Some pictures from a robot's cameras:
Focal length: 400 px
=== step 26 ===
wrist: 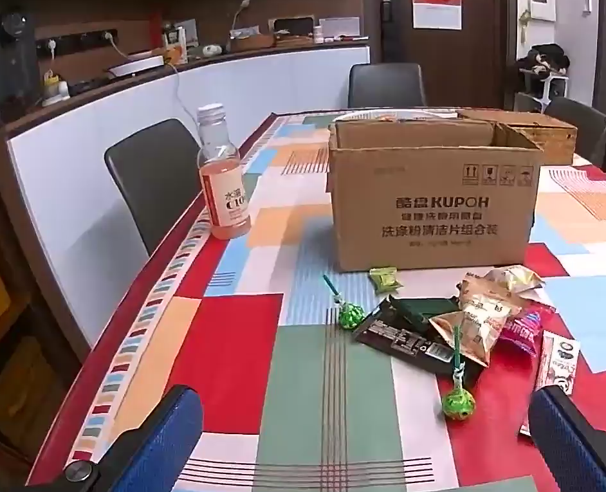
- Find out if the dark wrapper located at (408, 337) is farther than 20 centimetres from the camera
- yes
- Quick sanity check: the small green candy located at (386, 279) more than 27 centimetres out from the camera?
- yes
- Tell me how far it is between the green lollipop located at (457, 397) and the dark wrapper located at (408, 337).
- 8.3 centimetres
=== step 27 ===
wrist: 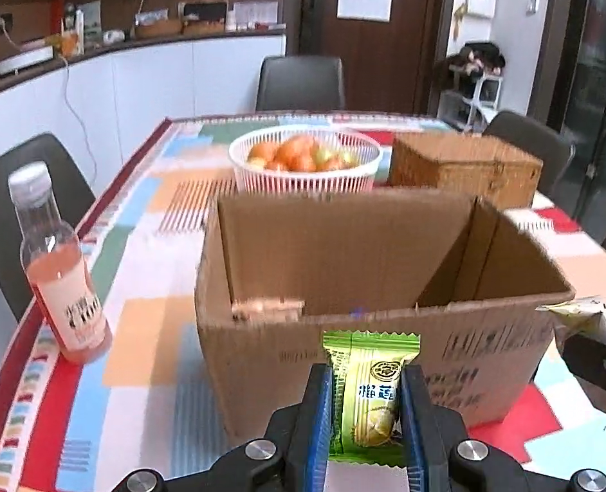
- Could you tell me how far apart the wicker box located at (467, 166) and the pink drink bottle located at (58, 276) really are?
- 57.0 centimetres
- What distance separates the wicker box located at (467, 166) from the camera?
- 57.9 centimetres
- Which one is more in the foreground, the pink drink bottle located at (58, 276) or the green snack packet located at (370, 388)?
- the green snack packet
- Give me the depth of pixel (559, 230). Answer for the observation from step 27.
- 58.8 centimetres
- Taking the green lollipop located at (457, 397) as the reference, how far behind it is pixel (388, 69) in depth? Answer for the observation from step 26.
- 158.9 centimetres
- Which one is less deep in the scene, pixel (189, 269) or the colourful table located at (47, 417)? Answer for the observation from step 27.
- the colourful table located at (47, 417)
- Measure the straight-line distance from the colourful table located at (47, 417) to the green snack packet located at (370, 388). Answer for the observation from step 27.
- 34.3 centimetres
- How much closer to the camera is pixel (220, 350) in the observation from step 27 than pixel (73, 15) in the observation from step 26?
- 117.8 centimetres
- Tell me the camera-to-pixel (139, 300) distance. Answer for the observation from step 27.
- 44.0 centimetres
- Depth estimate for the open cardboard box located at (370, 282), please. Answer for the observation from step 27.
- 36.8 centimetres
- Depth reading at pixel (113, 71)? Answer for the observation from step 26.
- 139.8 centimetres
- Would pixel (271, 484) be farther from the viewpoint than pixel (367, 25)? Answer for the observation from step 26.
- no
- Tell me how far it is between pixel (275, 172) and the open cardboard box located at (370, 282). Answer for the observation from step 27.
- 26.2 centimetres
